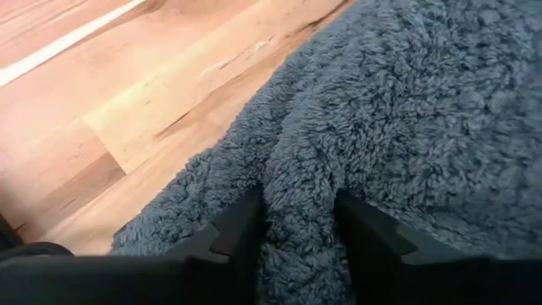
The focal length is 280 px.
**Is it more than 0.2 m from the camera to the surface at (356, 222)?**
Nope

**What's the z-distance of the surface at (180, 52) from the camera, in m?**
0.181

**Guess how far the surface at (195, 144) is from the lens. (in m)**
0.174

**Camera-to-surface at (306, 199) range, in m?**
0.093

**0.2 m: is the surface at (284, 143) farther than that from the camera?**
Nope

